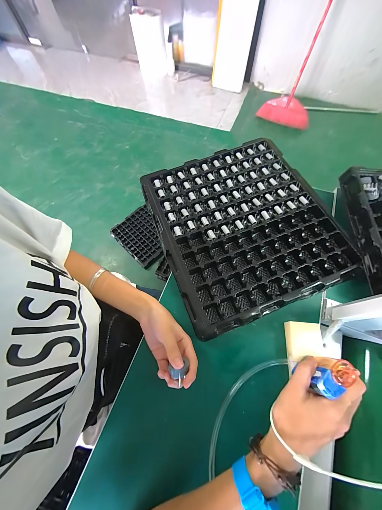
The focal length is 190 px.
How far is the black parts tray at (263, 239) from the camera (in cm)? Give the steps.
Endpoints: (187, 312), (355, 247)
True span ≈ 39.8 cm
Span in pixels = √((355 − 187)² + (312 − 247)²) = 180 px
Depth = focal length × true span ÷ span in pixels = 190 × 39.8 ÷ 180 = 42.0 cm
